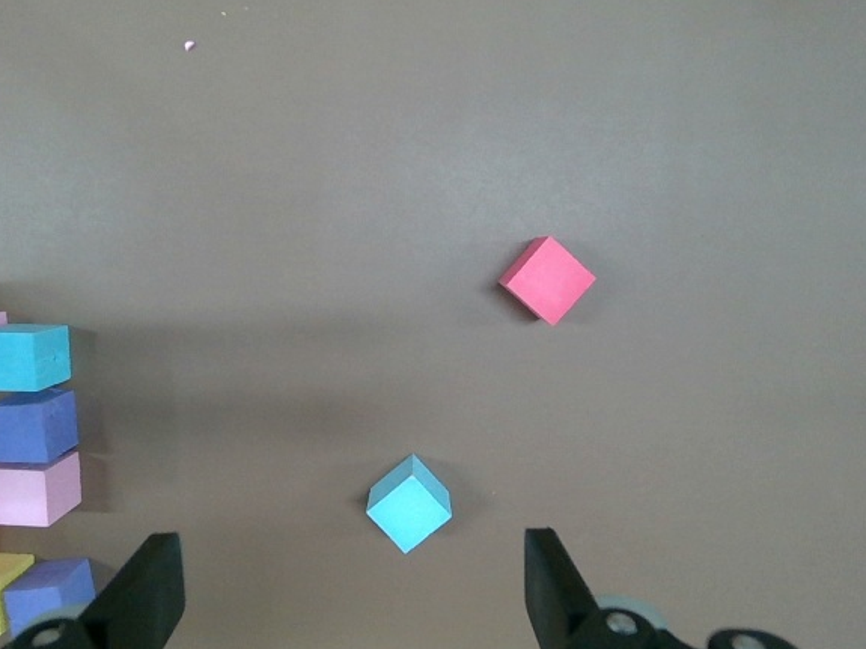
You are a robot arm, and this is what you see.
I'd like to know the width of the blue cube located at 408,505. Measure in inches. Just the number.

2.9

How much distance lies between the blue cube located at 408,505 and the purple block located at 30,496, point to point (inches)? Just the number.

14.8

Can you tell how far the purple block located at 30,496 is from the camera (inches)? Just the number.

22.7

